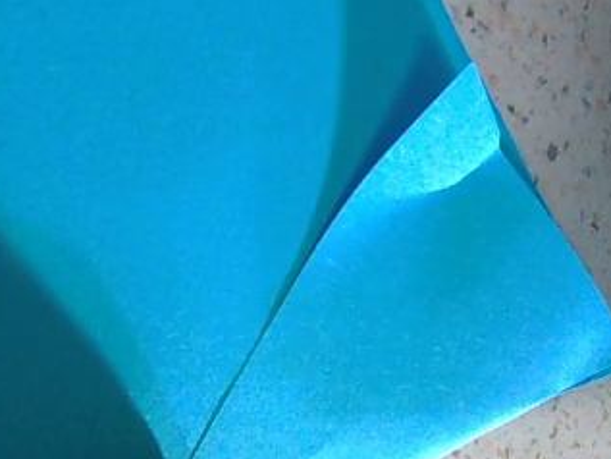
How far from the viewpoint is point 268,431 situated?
0.325 feet

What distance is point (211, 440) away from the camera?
9.2 centimetres

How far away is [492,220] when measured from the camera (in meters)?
0.13

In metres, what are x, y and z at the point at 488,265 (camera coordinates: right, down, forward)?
(0.029, 0.006, 0.128)

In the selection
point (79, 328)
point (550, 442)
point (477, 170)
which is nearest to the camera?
point (79, 328)

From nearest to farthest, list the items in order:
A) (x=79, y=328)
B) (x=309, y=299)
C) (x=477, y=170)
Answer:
(x=79, y=328) < (x=309, y=299) < (x=477, y=170)

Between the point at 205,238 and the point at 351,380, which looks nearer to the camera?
the point at 205,238

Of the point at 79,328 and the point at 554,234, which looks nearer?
the point at 79,328

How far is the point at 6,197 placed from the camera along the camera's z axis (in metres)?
0.07

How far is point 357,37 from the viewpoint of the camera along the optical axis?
4.01 inches

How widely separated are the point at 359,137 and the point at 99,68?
4.0cm

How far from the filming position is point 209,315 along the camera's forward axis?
89 mm

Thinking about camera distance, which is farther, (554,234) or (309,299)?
(554,234)

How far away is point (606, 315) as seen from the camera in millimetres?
160

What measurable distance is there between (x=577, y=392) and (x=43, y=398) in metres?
0.13

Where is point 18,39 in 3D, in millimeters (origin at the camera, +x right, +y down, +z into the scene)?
(-28, -18, 69)

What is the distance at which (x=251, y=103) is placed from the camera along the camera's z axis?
0.296ft

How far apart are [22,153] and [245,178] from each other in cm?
2.9

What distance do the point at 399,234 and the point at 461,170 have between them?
17 mm

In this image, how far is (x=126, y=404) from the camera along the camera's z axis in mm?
83

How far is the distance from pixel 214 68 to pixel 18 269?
0.105ft

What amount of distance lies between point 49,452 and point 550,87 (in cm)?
11.3

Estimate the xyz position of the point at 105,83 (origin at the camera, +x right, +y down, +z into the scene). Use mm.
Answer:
(-21, -15, 76)
